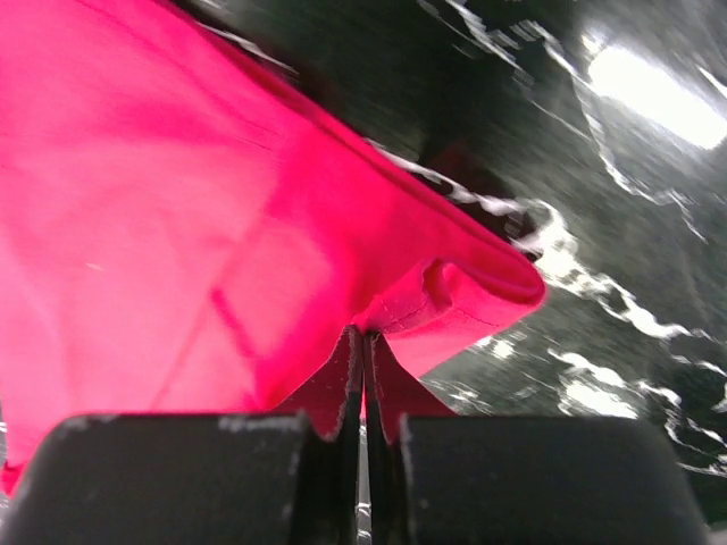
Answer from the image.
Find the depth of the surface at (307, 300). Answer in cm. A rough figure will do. 21 cm.
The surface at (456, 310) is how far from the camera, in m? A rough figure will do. 0.16 m.
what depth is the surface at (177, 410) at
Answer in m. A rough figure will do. 0.30 m.
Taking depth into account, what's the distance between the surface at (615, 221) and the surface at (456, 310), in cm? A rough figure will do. 6 cm.
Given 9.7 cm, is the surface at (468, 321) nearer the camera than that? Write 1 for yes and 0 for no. 0
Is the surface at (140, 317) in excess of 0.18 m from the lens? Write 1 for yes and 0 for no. 1
